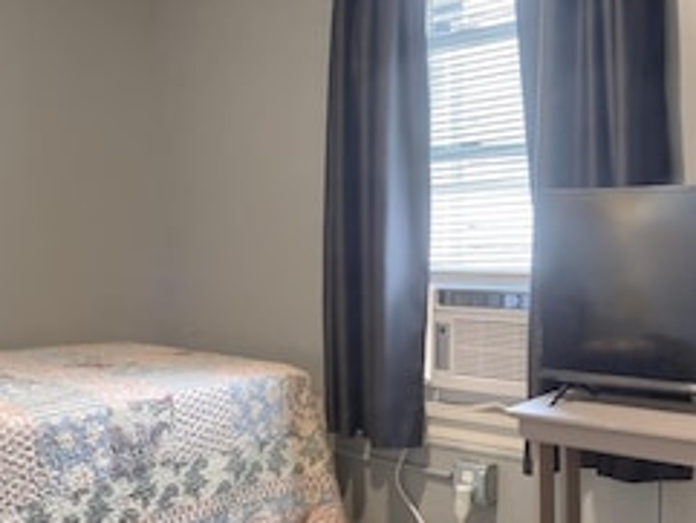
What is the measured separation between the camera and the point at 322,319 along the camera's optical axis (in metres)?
3.10

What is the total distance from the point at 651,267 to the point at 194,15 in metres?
2.14

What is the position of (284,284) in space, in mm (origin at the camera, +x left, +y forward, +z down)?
(228, 3241, 82)

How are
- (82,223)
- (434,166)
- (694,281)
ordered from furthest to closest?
(82,223), (434,166), (694,281)

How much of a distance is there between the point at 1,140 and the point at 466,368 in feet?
5.91

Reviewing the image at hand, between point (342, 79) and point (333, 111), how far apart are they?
4.1 inches

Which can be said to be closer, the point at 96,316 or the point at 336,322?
the point at 336,322

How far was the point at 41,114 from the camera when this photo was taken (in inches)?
130

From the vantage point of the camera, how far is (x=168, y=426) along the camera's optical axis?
2.40 meters

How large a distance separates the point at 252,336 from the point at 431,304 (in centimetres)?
79

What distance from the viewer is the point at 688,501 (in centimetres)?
234

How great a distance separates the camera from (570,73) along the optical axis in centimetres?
244

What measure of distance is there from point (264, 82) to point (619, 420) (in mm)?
1859

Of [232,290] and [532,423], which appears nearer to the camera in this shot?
[532,423]

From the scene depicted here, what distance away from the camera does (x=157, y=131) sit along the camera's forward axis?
365 centimetres

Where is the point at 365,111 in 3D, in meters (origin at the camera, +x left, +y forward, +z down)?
(-0.05, 2.89, -0.48)

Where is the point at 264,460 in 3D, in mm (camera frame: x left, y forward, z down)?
(249, 2690, 589)

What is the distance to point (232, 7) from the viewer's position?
11.1 ft

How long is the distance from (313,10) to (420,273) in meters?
1.02

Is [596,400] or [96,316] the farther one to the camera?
[96,316]

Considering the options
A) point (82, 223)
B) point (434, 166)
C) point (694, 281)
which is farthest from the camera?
point (82, 223)

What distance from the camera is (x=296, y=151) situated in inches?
126

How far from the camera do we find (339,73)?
2.95m
